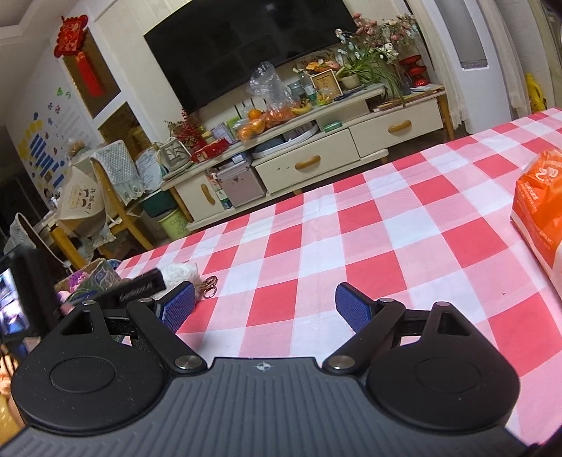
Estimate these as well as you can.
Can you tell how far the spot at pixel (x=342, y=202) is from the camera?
0.359 m.
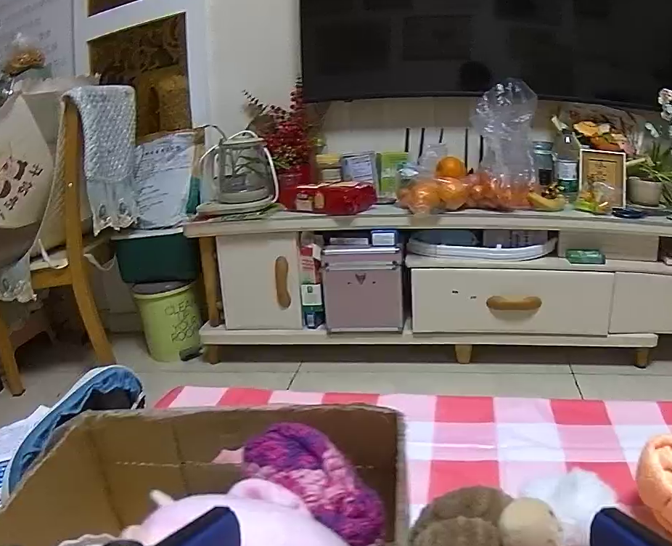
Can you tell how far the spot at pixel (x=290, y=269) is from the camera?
1.441 m.
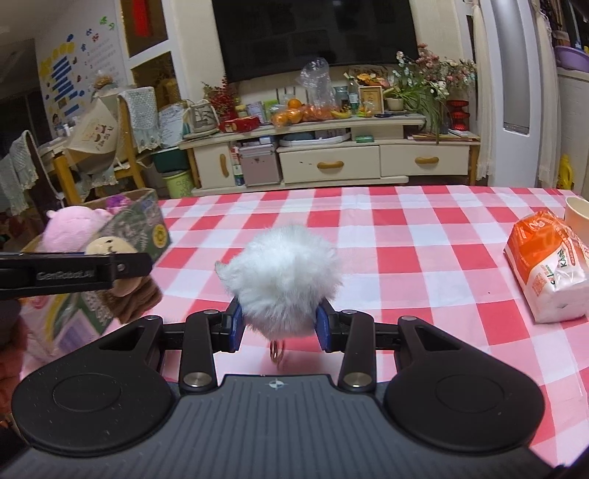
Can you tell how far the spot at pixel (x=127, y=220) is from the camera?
0.318 m.
